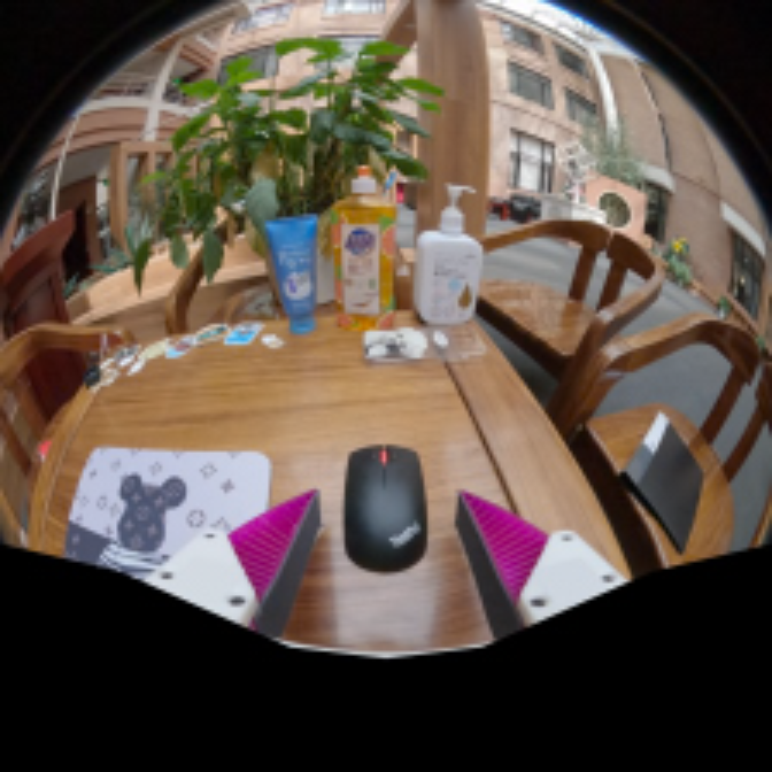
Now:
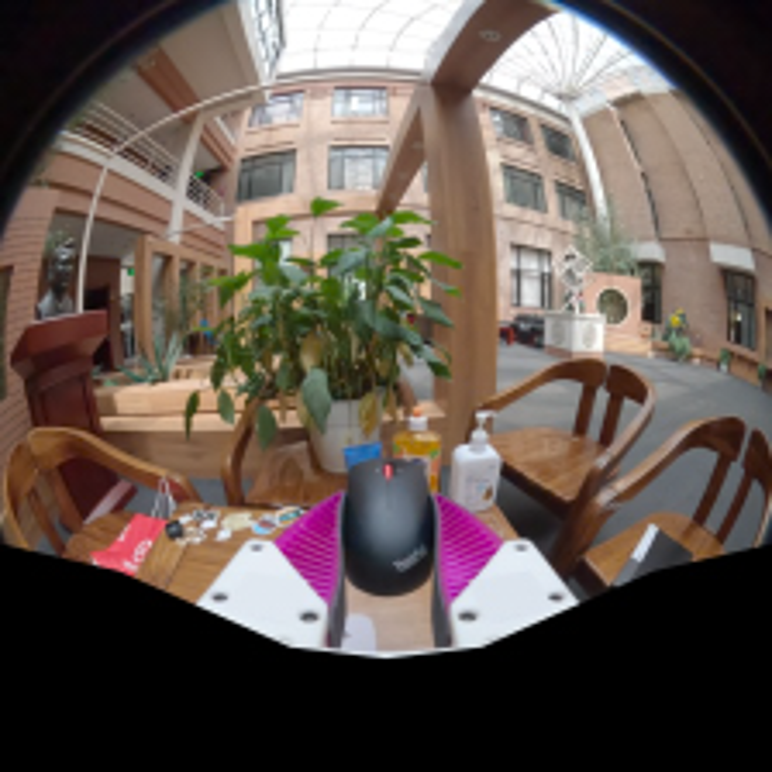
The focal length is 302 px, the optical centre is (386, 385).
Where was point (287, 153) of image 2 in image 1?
[272, 45]
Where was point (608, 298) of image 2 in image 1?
[611, 200]
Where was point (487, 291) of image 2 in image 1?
[479, 140]
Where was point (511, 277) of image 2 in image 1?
[510, 159]
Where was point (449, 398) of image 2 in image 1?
hidden
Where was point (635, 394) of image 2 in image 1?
[641, 269]
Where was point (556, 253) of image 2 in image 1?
[560, 145]
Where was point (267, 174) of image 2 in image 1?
[249, 64]
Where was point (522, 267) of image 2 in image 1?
[521, 152]
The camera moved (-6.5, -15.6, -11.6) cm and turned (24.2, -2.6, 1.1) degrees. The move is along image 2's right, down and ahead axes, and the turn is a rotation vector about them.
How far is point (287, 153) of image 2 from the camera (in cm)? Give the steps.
In image 1: (272, 45)
Lens distortion: too large to triangulate
Depth ≈ 537.4 cm
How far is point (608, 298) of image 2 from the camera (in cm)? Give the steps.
In image 1: (611, 200)
Lens distortion: too large to triangulate
Depth ≈ 587.4 cm
